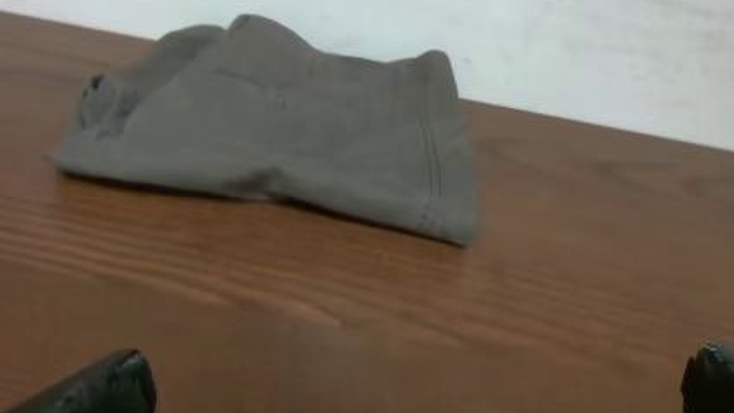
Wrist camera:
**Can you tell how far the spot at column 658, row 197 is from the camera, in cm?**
48.0 centimetres

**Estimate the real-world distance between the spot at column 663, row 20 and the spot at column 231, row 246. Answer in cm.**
44.9 centimetres

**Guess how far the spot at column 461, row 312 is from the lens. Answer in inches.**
13.4 inches

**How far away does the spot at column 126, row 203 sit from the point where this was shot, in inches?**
15.1 inches

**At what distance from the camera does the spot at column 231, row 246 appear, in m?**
0.362 metres

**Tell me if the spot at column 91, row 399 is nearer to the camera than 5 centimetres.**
nope

